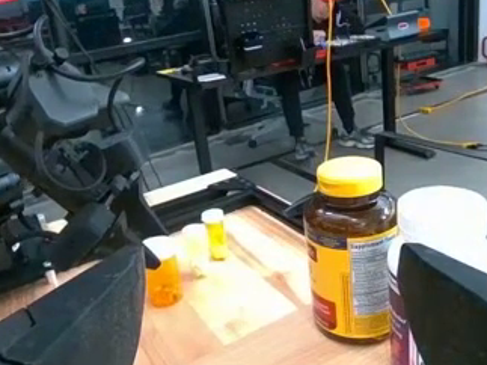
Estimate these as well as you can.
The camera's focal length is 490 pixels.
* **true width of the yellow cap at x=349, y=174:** 0.044 meters
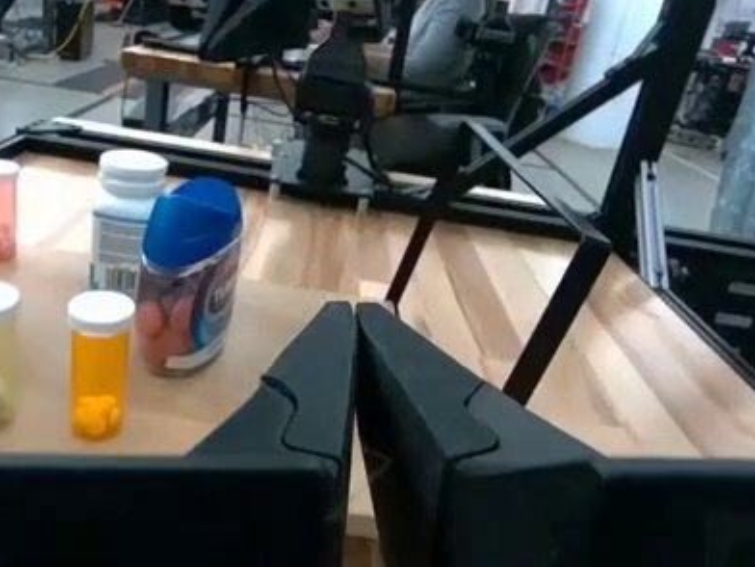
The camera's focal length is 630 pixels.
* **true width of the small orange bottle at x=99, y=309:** 0.022 meters
